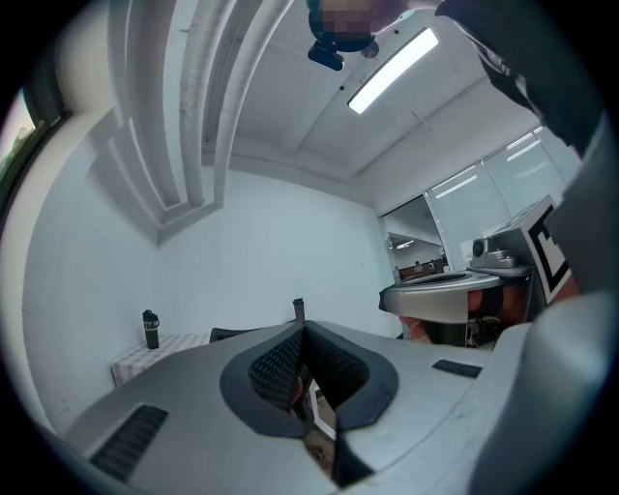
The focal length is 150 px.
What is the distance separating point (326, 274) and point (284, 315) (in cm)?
68.2

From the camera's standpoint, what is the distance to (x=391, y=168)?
2429mm

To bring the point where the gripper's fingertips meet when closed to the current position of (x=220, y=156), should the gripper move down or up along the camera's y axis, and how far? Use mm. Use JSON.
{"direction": "up", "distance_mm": 654}

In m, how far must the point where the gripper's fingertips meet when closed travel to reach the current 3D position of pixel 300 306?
1.191

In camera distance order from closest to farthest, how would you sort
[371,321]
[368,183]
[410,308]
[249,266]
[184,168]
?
[410,308]
[184,168]
[249,266]
[371,321]
[368,183]

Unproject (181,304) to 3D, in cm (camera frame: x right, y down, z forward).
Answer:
(-105.1, 46.0, 91.6)

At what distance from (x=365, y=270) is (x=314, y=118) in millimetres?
2272

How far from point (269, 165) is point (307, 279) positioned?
1611mm

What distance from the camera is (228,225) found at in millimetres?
1322

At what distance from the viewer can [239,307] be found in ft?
3.796

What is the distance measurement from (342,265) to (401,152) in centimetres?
243.7

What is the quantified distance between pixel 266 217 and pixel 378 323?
2.126 metres

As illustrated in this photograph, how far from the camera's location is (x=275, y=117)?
1565 millimetres

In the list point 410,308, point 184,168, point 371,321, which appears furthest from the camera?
point 371,321

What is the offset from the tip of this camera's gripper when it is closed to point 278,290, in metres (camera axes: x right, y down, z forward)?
(-0.325, 0.367, 1.272)

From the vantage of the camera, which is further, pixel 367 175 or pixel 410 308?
pixel 367 175

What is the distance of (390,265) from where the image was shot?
250.5cm

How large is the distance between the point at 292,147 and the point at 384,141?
163.5cm

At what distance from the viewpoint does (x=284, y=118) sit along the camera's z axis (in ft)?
5.260

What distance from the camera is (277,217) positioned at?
1.628 m

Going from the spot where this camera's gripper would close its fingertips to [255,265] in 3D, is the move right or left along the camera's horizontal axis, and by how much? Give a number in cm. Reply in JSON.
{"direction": "left", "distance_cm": 53.3}

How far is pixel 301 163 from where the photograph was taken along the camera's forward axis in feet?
7.105

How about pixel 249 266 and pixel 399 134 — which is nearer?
pixel 249 266

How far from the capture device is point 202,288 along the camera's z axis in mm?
1046

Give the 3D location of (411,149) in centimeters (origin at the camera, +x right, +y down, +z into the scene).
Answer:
(184.7, -180.4, 205.2)

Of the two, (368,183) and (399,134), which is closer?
(399,134)

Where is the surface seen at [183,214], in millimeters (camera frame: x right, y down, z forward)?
(-1198, -318, 1104)
